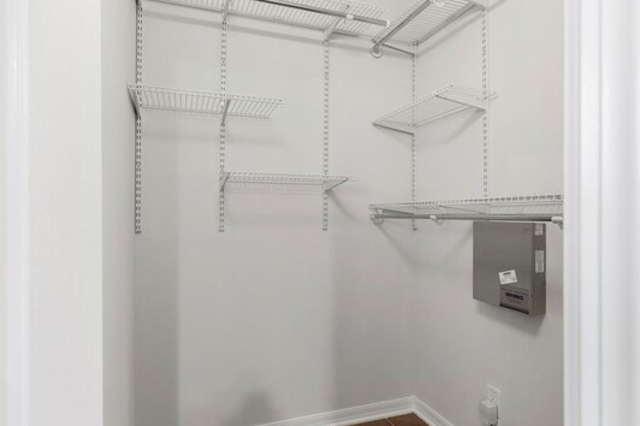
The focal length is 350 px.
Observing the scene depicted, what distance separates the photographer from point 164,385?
1641 millimetres

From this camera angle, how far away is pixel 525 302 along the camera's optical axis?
4.55 feet

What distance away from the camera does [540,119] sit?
4.63 feet

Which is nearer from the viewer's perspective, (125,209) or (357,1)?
(125,209)

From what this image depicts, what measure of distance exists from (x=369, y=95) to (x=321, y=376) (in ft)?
5.35

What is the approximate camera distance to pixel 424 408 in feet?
6.69

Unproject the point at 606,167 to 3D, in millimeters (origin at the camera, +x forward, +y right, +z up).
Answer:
(373, 299, 47)

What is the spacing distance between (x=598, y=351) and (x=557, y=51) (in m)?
1.36

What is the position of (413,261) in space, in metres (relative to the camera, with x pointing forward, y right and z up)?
(2.15, 0.57, -0.30)

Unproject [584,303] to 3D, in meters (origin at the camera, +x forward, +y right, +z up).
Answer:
(0.38, 0.28, -0.10)

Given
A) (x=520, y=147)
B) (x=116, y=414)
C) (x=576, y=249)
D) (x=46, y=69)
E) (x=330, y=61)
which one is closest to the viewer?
(x=576, y=249)

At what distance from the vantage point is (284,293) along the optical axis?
1866mm

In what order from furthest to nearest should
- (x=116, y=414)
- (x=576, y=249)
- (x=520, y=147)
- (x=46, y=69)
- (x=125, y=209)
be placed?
1. (x=520, y=147)
2. (x=125, y=209)
3. (x=116, y=414)
4. (x=46, y=69)
5. (x=576, y=249)

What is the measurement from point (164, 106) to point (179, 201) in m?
0.47

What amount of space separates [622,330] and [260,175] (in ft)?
4.80

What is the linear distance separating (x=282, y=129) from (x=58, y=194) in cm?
137

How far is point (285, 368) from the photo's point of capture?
1.86 metres

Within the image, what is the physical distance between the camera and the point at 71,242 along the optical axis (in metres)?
0.61

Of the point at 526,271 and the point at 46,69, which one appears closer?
the point at 46,69

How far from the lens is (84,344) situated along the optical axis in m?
0.61

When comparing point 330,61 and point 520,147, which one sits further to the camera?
point 330,61

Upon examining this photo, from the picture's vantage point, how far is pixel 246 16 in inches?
71.1

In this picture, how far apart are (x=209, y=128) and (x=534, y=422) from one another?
1.94 meters
